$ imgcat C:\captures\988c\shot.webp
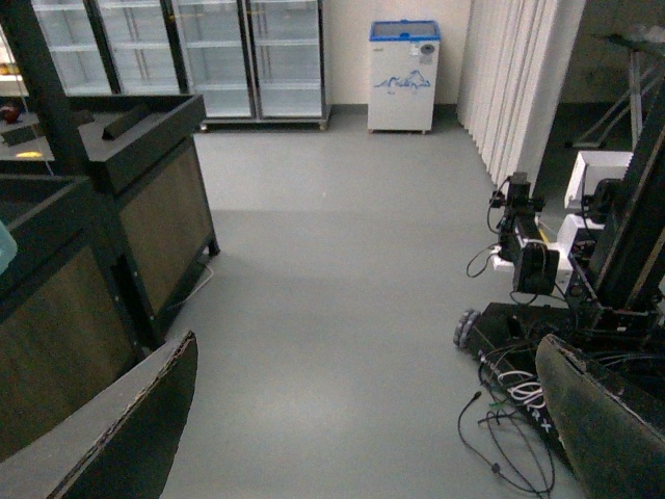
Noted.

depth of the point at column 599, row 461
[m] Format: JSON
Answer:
{"answer_m": 0.081}
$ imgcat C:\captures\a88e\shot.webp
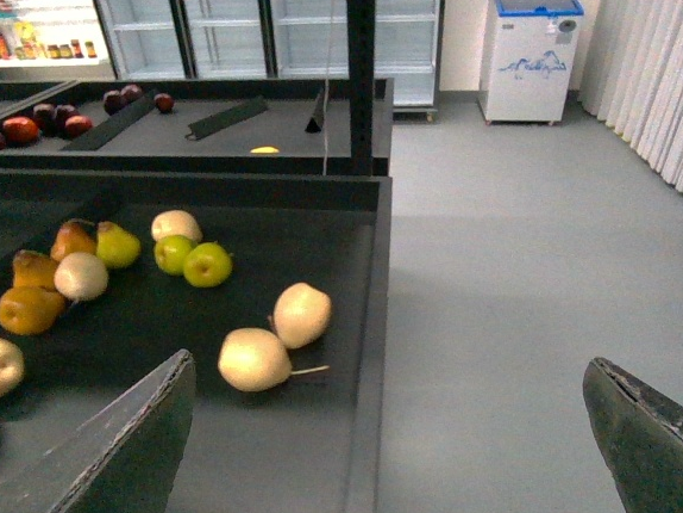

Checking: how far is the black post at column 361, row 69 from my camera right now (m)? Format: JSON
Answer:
{"answer_m": 0.936}
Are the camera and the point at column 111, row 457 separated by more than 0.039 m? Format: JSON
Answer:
{"answer": true}
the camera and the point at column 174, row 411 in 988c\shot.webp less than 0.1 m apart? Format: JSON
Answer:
{"answer": true}
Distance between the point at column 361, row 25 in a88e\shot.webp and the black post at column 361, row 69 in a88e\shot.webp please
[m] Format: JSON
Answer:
{"answer_m": 0.077}
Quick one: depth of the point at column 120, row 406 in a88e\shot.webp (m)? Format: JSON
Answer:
{"answer_m": 0.080}
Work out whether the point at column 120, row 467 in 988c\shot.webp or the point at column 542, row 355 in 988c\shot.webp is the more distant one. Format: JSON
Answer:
{"answer": "point at column 542, row 355 in 988c\\shot.webp"}
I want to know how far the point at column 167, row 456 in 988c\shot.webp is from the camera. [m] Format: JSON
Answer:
{"answer_m": 0.086}
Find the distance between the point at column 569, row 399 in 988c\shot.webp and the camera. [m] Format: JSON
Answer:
{"answer_m": 0.088}
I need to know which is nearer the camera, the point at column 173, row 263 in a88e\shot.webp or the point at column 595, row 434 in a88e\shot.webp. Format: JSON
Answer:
{"answer": "point at column 595, row 434 in a88e\\shot.webp"}
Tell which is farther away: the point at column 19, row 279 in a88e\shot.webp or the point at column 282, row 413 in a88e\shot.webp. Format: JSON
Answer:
{"answer": "point at column 19, row 279 in a88e\\shot.webp"}
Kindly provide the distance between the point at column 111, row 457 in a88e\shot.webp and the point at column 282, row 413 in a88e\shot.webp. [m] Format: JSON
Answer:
{"answer_m": 0.547}
